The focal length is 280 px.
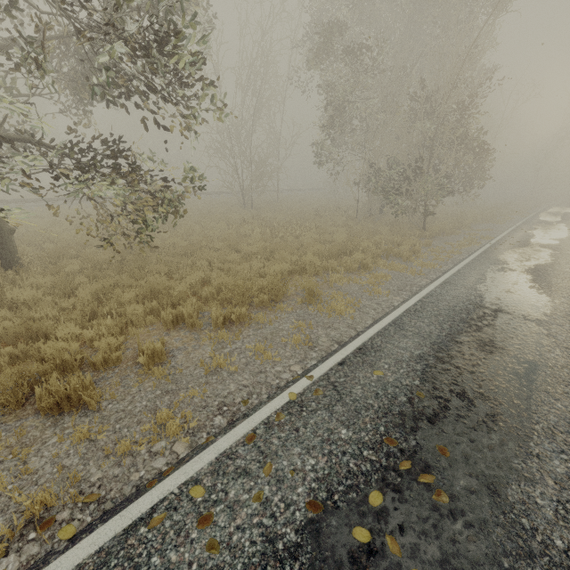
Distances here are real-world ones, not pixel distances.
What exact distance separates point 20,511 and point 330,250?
964cm

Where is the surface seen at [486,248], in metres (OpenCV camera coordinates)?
(8.64, -1.54, 12.20)

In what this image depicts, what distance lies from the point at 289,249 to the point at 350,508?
28.4ft

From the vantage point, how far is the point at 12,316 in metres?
6.05

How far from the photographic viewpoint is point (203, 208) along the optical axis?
70.2 ft

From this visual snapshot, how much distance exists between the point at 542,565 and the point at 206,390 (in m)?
3.70

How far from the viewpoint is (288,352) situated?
201 inches

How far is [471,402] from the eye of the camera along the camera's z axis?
3711mm

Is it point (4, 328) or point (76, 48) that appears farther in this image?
point (76, 48)

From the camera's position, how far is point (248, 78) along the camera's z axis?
2061cm

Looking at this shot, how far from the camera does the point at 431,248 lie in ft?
40.3

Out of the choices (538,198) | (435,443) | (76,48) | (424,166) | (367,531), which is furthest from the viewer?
(538,198)

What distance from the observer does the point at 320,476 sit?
110 inches

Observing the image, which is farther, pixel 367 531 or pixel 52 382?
pixel 52 382

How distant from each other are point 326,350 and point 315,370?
2.58 feet

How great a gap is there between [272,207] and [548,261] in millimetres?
19026

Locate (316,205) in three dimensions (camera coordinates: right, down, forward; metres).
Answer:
(3.06, -7.72, 27.59)

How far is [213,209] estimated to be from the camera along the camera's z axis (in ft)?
73.2

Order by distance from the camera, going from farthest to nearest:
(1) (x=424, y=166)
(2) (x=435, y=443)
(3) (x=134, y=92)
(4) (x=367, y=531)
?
(1) (x=424, y=166), (3) (x=134, y=92), (2) (x=435, y=443), (4) (x=367, y=531)

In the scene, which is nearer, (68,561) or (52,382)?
(68,561)

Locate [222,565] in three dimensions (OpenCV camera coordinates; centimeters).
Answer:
(-47, 211, 214)

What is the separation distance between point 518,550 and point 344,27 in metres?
19.0

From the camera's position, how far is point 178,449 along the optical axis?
3.23 m
